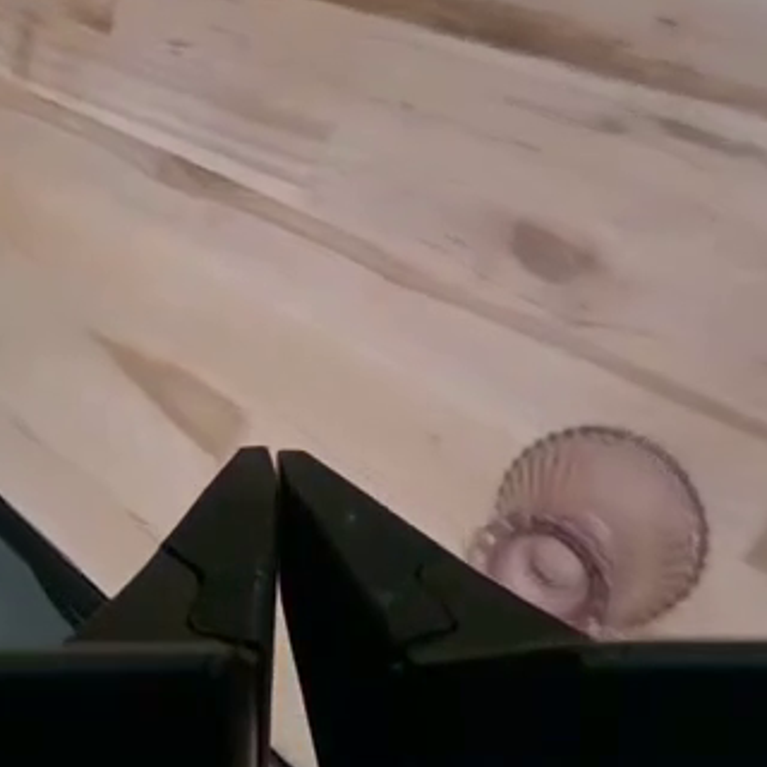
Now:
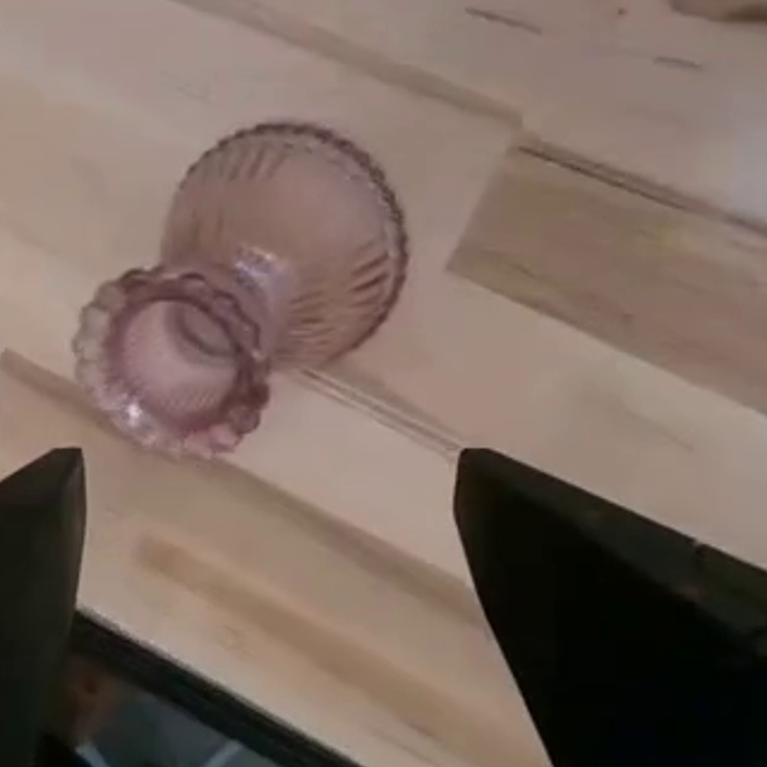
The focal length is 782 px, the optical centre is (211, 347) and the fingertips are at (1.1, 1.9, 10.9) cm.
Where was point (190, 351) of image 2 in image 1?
[534, 578]
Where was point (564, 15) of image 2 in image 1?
out of view
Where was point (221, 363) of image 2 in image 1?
[560, 592]
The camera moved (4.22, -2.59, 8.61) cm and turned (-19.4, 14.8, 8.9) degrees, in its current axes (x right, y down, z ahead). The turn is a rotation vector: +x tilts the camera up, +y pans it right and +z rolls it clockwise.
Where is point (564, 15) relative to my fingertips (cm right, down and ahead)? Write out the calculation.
Same point in image 1: out of view, so can't triangulate
Estimated depth ≈ 18.3 cm
Right of the camera ≈ 8.4 cm
Down from the camera ≈ -7.9 cm
Offset = (right, down, depth) − fingertips = (8.4, -7.9, 18.3) − (1.1, 1.9, 10.9) = (7.3, -9.8, 7.4) cm
Would closing now pinch that exact spot? no
